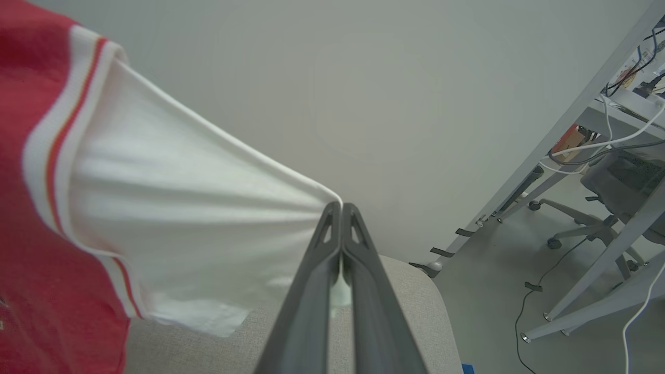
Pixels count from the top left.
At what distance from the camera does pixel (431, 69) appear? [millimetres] Roughly 429 millimetres.
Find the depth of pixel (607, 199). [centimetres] Roughly 111.2 centimetres.
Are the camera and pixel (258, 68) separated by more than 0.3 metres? Yes.
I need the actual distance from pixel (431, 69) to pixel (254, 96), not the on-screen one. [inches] Roughly 13.1 inches.
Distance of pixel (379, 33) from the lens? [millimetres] Roughly 413 millimetres.
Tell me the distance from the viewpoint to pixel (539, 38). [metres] Roughly 0.380 metres.
